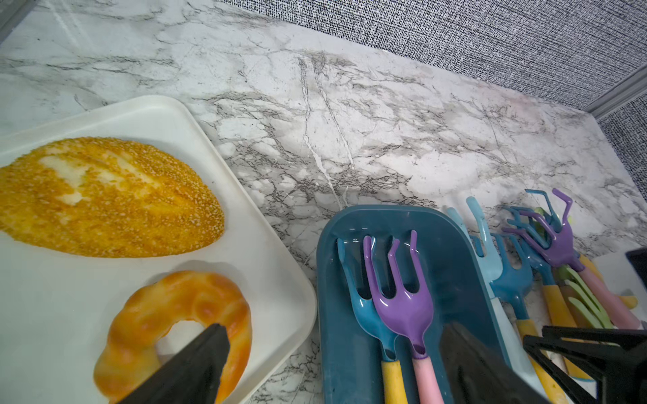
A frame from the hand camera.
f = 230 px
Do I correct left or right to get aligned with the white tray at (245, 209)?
Left, that's it.
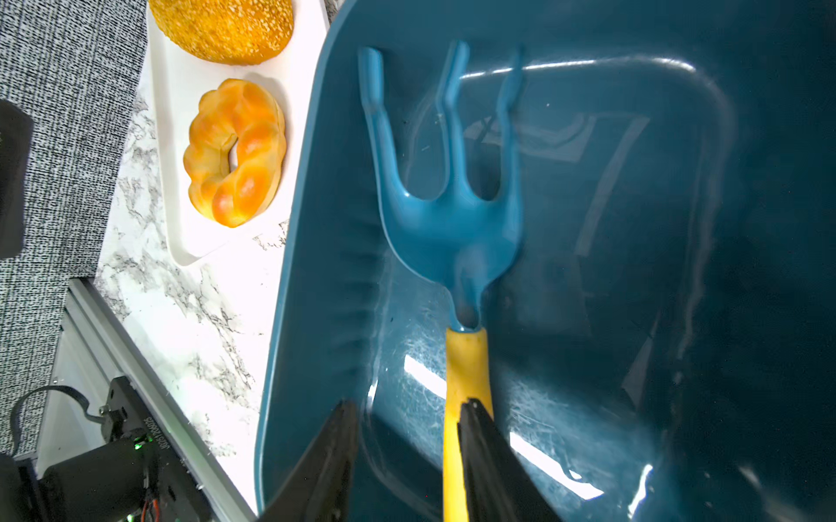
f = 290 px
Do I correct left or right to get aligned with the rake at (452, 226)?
Right, that's it.
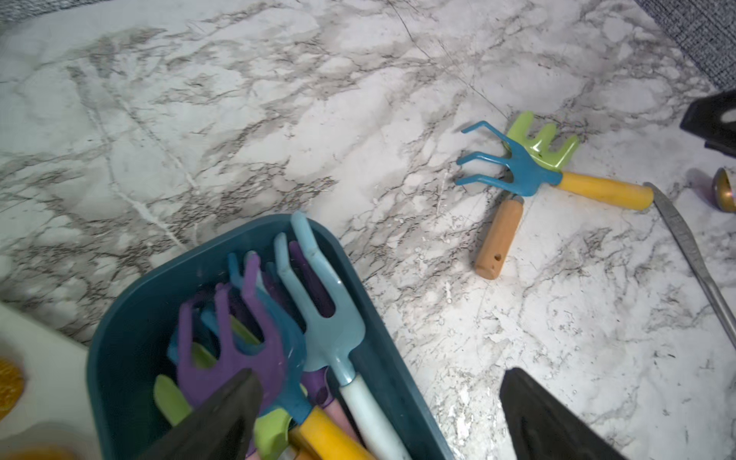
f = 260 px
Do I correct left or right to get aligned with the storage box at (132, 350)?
Left, that's it.
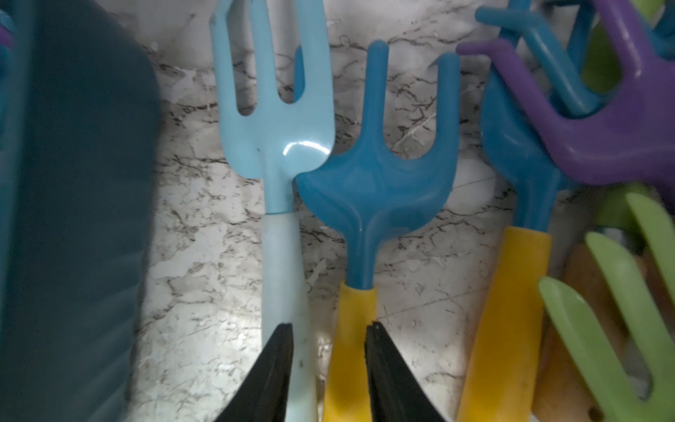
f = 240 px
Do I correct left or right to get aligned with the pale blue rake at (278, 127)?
Left, that's it.
